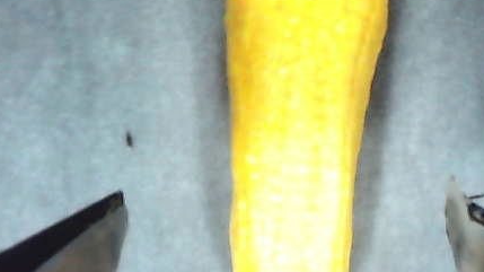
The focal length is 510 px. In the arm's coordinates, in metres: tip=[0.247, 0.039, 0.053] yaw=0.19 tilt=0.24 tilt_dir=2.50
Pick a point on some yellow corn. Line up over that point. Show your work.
Yellow corn: pixel (299, 145)
Spot straight below the gripper: (306, 196)
Error right in the image ≈ -0.002 m
Error up in the image ≈ 0.016 m
Image right, in the arm's axes = (cos(yaw), sin(yaw)) = (cos(0.19), sin(0.19)) = (0.982, 0.189)
Image up, in the arm's axes = (-sin(yaw), cos(yaw)) = (-0.189, 0.982)
Move = error right · image right + error up · image up = -0.002 · (0.982, 0.189) + 0.016 · (-0.189, 0.982) = (-0.005, 0.015) m
Goal = tip + move = (0.247, 0.039) + (-0.005, 0.015) = (0.242, 0.054) m
Distance to move = √((-0.005)² + 0.015²) = 0.016 m
Lined up before the move (within 0.02 m)? 0.016 < 0.02, so yes
